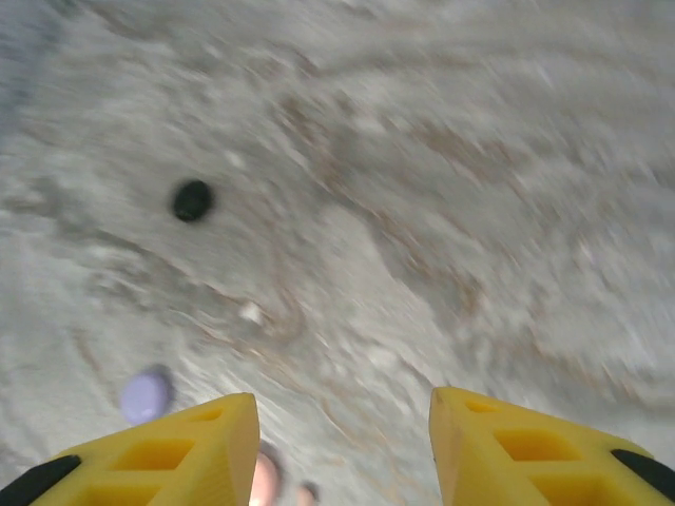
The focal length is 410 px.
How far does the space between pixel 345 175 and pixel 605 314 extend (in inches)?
9.84

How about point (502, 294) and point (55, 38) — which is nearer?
point (502, 294)

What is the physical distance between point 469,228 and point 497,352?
105 mm

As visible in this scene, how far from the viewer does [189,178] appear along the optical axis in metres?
0.47

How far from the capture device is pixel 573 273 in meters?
0.31

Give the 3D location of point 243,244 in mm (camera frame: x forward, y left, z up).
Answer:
(422, 98, 10)

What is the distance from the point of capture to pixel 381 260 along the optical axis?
367 millimetres

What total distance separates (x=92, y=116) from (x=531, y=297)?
60.4 cm

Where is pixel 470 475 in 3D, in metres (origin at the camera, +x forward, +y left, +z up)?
(0.068, -0.022, -0.037)

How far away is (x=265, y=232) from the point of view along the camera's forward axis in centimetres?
41.8

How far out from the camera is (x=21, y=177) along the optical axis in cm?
58.3

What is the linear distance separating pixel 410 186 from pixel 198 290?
0.24 m

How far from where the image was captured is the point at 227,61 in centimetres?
52.0

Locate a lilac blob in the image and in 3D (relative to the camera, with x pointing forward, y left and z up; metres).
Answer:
[145,394], at (0.381, 0.181, -0.132)

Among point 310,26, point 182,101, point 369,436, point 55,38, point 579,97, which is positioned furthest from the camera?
point 55,38

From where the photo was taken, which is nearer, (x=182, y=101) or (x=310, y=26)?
(x=310, y=26)

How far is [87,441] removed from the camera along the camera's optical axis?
40.7cm

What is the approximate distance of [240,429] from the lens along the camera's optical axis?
0.262ft
